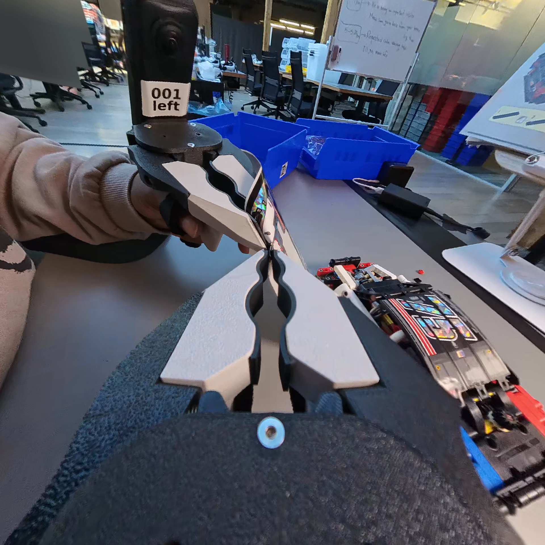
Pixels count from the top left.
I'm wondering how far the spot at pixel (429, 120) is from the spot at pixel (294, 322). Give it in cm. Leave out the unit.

562.0

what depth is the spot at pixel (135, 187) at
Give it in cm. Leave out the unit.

22.9

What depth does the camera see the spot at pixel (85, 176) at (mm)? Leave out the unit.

244

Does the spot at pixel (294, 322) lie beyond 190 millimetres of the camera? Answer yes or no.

no

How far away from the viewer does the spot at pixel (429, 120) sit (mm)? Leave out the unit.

4101

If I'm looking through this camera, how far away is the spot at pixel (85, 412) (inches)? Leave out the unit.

7.0

